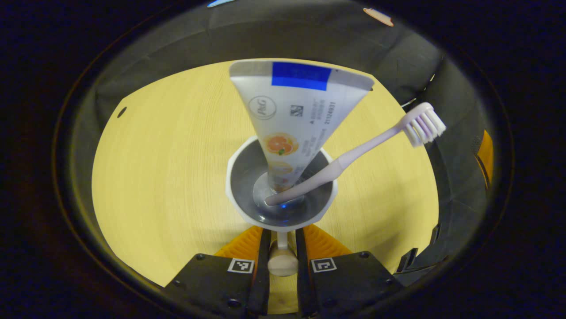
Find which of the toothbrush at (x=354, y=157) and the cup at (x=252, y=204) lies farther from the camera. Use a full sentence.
From the camera's viewpoint, the farther of the toothbrush at (x=354, y=157) and the cup at (x=252, y=204) is the cup.
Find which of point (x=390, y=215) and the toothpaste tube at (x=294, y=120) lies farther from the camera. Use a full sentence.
From the camera's viewpoint, the farther of point (x=390, y=215) and the toothpaste tube at (x=294, y=120) is point (x=390, y=215).
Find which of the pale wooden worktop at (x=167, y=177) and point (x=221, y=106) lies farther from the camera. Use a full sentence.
From the camera's viewpoint, the farther of the pale wooden worktop at (x=167, y=177) and point (x=221, y=106) is point (x=221, y=106).
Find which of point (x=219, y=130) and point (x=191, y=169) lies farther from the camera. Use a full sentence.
From the camera's viewpoint, the farther of point (x=219, y=130) and point (x=191, y=169) is point (x=219, y=130).
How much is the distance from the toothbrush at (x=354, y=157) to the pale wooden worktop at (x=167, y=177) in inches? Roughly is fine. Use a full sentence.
The distance from the toothbrush at (x=354, y=157) to the pale wooden worktop at (x=167, y=177) is 11 inches.
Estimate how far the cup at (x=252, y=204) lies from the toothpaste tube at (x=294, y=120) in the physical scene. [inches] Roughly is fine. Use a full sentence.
The Euclidean distance from the toothpaste tube at (x=294, y=120) to the cup at (x=252, y=204) measures 4 inches.
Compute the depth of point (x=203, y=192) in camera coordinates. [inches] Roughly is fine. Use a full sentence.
Looking through the camera, point (x=203, y=192) is about 8 inches away.
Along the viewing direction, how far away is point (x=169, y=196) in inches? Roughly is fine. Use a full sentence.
From the look of it, point (x=169, y=196) is 7 inches from the camera.
